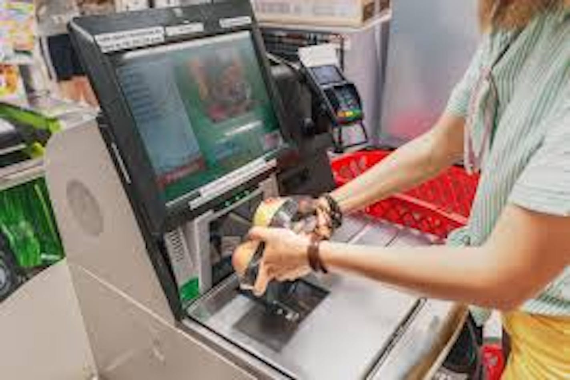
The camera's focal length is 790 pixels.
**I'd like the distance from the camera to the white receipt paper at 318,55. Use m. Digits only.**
1.602

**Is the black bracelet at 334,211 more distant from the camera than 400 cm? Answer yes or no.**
No

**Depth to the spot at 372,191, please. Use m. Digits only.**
1.485

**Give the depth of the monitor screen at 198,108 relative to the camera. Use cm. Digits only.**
137.3

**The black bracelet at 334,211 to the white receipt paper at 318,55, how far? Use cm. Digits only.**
35.3

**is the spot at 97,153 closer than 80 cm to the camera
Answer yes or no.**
No

